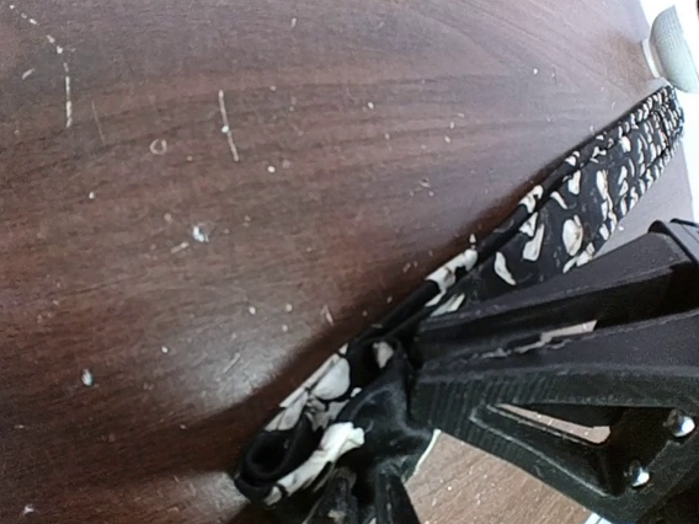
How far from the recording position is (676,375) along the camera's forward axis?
59 mm

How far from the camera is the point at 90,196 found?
0.075m

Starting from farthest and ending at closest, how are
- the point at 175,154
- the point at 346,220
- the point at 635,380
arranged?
the point at 346,220 > the point at 175,154 > the point at 635,380

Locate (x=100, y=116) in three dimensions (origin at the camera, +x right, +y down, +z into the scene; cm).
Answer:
(-5.5, -3.2, 7.6)

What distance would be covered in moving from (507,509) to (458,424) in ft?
0.330

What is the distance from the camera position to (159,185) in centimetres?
8.4

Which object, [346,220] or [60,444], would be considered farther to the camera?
[346,220]

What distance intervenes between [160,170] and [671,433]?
0.126m

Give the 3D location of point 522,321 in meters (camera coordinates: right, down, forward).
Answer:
(0.044, 0.015, 0.099)

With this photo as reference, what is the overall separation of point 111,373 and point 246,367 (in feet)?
0.103

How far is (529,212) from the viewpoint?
14.6cm

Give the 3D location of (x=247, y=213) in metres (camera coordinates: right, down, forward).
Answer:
(-0.024, -0.011, 0.095)

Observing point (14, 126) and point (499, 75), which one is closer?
point (14, 126)

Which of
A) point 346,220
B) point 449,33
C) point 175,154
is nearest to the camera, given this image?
point 175,154

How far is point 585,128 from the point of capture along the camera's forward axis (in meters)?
0.209

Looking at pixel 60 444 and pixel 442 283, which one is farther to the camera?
pixel 442 283

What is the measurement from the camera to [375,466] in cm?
9.2

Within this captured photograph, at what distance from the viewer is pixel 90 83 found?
2.93 inches

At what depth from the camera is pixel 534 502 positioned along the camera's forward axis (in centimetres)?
16.1

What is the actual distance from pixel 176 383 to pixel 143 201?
0.040m

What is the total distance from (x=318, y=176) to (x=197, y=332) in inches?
1.96

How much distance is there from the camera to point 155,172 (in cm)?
8.3

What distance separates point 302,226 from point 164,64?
0.175 feet
